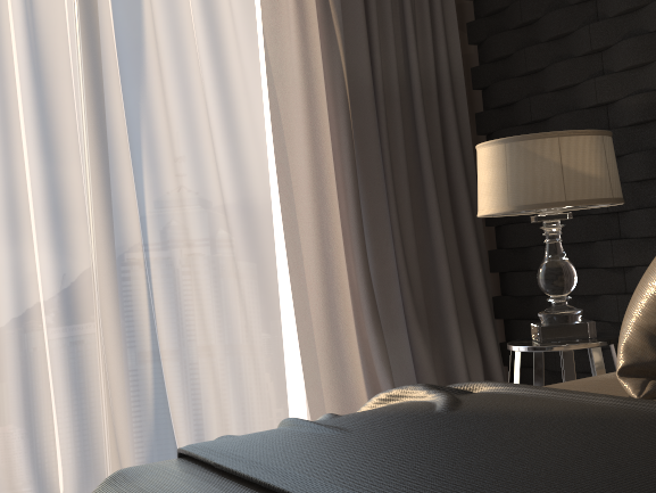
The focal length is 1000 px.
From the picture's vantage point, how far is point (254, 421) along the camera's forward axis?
12.4 feet

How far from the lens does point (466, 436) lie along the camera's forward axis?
1536 millimetres

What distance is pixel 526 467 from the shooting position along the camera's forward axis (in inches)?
50.8

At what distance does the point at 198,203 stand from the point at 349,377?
886mm

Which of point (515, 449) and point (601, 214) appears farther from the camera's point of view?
point (601, 214)

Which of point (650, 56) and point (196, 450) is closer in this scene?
point (196, 450)

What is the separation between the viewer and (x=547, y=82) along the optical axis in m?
3.85

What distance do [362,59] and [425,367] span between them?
127 centimetres

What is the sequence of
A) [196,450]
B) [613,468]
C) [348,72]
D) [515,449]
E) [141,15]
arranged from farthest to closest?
[348,72], [141,15], [196,450], [515,449], [613,468]

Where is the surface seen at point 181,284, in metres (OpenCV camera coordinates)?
(-0.52, 0.13, 3.62)

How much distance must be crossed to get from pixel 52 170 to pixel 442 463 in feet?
7.69

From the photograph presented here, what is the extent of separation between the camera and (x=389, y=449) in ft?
5.02

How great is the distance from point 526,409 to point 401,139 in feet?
8.42

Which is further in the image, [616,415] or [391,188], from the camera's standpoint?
[391,188]

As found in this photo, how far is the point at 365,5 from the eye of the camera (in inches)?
164

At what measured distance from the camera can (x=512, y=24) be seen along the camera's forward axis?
4.02 meters

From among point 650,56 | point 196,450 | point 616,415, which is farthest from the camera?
point 650,56

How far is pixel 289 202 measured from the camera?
389 cm

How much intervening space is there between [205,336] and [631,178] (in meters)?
1.62

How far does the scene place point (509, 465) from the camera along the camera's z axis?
1.32 m

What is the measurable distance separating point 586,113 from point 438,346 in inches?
45.8

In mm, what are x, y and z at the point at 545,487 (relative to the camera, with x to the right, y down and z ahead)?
(257, 285, 1182)

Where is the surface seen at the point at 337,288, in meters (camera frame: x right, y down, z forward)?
(0.04, 0.16, 3.90)
